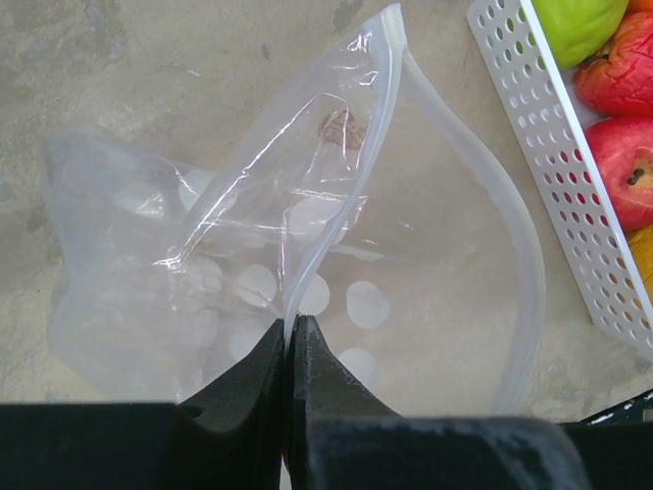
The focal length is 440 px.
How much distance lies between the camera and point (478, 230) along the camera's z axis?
1.196 feet

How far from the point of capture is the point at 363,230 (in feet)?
1.16

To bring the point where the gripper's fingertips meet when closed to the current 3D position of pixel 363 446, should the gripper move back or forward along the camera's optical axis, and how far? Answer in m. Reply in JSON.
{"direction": "back", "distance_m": 0.117}

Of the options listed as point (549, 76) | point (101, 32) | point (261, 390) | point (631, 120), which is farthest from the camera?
point (101, 32)

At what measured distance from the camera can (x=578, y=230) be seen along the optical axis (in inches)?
12.09

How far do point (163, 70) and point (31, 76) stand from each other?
0.09m

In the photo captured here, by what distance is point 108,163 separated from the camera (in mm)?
315

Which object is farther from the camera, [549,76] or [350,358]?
[350,358]

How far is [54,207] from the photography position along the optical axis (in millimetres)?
315

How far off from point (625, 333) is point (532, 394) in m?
0.09

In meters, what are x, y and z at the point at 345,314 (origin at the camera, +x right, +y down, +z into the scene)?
(0.015, 0.057, 0.358)

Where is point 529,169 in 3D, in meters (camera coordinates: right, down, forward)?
(0.155, -0.057, 0.337)

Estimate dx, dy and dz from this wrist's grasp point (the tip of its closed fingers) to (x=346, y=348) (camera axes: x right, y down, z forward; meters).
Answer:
(0.026, 0.059, 0.211)

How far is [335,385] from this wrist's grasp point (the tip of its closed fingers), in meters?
0.06

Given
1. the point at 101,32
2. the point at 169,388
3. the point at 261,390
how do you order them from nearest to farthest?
the point at 261,390 → the point at 101,32 → the point at 169,388

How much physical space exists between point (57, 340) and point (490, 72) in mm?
380

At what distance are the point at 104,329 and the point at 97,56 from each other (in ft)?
0.66

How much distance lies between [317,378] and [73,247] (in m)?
0.30

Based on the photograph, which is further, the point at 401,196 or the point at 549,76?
the point at 401,196

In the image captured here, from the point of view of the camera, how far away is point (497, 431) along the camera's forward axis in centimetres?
3.2

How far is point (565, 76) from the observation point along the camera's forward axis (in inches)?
12.64

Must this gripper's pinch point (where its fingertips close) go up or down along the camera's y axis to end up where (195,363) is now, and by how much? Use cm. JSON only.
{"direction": "down", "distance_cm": 6.9}

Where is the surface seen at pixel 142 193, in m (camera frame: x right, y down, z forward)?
(-0.136, -0.038, 0.321)

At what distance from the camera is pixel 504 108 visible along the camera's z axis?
1.071 ft

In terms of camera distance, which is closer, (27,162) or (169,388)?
(27,162)

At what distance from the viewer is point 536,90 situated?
277 mm

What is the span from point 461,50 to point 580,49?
3.10 inches
